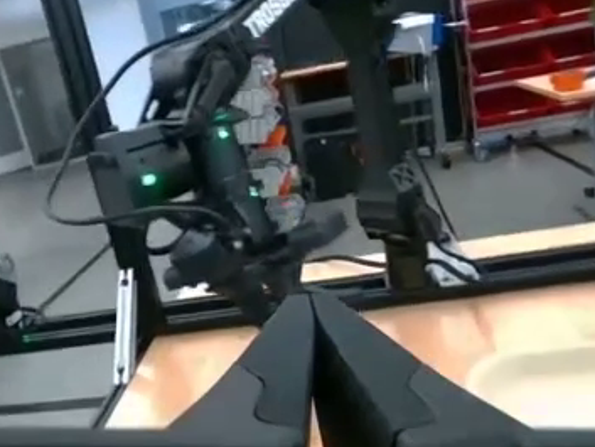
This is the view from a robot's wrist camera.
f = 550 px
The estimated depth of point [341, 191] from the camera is 3946 millimetres.
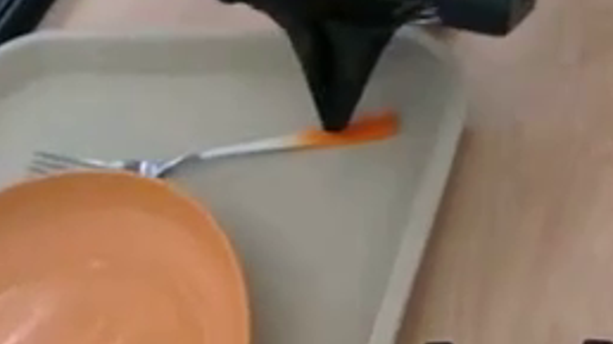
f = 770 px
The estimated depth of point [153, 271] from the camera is 398 millimetres.
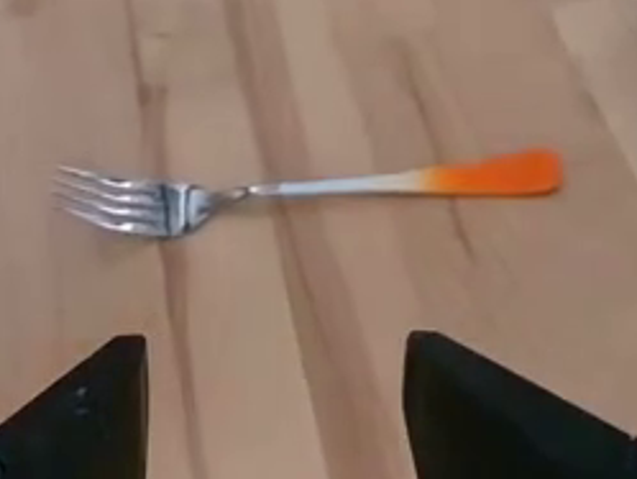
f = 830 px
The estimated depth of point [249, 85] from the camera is 377 millimetres.
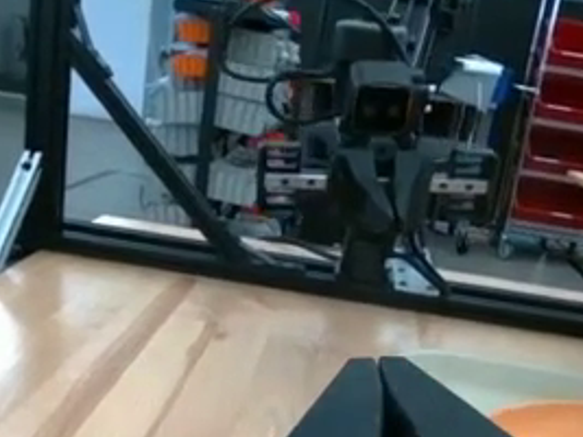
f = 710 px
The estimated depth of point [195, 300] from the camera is 684 millimetres.
